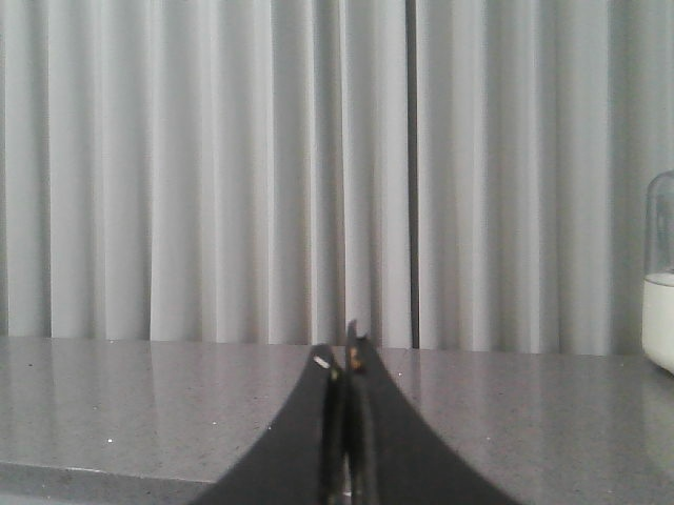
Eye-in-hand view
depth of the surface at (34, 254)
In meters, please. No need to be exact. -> 1.38 meters
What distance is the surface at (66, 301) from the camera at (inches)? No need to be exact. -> 54 inches
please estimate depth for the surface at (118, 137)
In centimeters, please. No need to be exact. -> 129 centimeters
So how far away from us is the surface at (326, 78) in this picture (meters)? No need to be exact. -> 1.17 meters
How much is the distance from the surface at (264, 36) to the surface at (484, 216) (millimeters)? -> 636 millimeters
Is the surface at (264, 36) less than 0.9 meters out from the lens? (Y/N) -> N
